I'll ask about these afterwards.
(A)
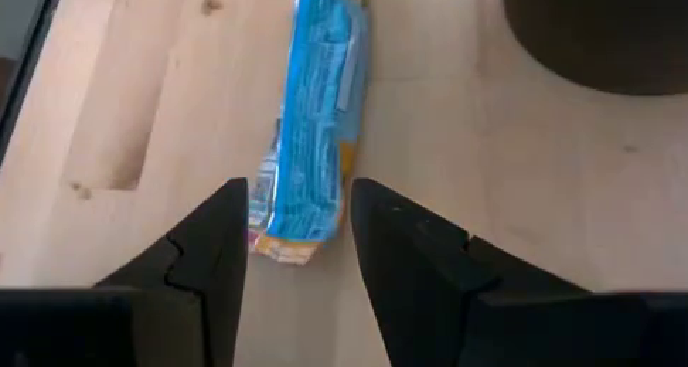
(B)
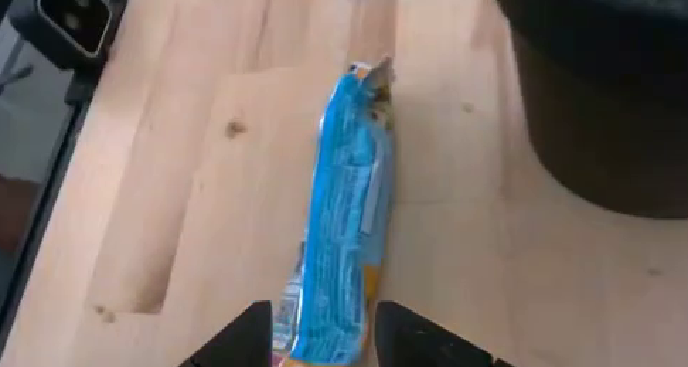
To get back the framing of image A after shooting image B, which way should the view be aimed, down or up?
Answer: down
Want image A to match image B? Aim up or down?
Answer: up
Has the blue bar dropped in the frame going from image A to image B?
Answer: yes
